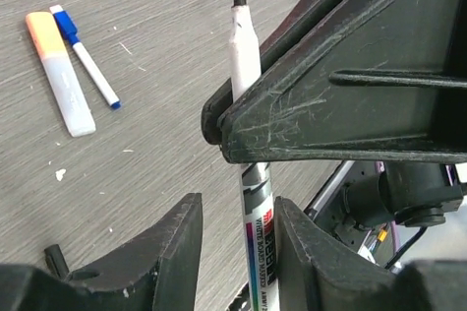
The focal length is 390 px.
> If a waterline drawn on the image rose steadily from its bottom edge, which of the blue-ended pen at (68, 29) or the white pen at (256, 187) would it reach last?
The blue-ended pen.
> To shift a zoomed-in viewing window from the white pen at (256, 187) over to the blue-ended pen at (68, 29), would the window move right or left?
Left.
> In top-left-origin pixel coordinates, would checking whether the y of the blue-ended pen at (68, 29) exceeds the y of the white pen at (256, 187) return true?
No.
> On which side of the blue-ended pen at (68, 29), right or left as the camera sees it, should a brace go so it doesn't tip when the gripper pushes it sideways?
Left.
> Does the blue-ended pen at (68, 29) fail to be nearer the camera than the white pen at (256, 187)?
Yes.
